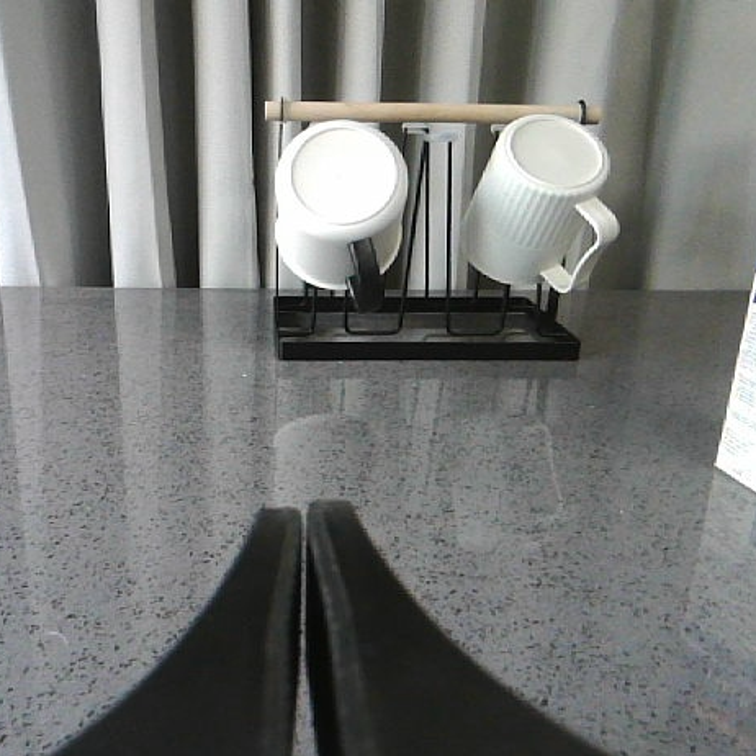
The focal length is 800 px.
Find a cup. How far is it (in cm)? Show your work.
Location: (535, 200)
Opposite edges: (515, 283), (583, 129)
Size in the image = √((583 − 515)² + (283 − 129)²) = 168 px
Real size ≈ 11.4 cm
Distance from the camera = focal length × real size / size in the image = 800 × 11.4 / 168 = 54.3 cm
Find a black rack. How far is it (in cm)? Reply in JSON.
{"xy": [444, 323], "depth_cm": 66.7}
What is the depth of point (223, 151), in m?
0.721
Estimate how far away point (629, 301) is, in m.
0.752
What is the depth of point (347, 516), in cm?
10.5
